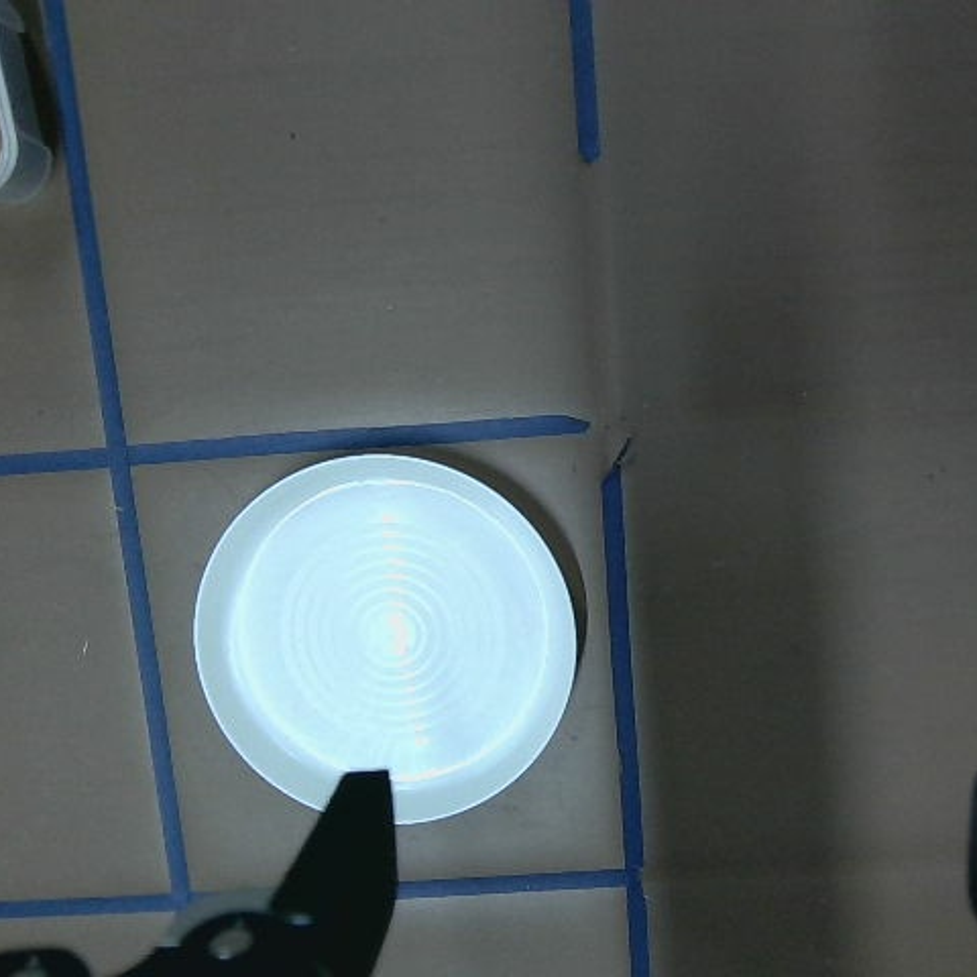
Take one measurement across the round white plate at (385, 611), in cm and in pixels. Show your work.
Physical size ≈ 18.2 cm
Edges: (199, 602), (573, 670)
Size in the image = √((573 - 199)² + (670 - 602)²) = 380 px
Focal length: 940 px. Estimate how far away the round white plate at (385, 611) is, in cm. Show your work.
Distance = focal length · physical size / size in the image = 940 · 18.2 / 380 = 45.0 cm
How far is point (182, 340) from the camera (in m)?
0.445
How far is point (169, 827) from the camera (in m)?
0.484
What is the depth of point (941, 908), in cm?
48.1
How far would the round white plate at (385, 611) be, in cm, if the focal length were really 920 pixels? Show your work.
Distance = focal length · physical size / size in the image = 920 · 18.2 / 380 = 44.1 cm
